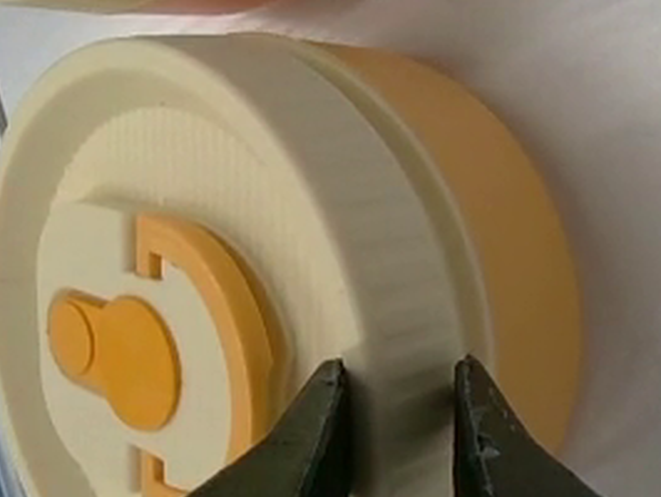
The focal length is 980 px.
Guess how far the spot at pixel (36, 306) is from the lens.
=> 207 mm
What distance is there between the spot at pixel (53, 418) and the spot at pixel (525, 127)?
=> 113 mm
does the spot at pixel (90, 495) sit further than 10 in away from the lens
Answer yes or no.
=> No
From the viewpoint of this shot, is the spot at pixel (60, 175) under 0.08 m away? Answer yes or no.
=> No
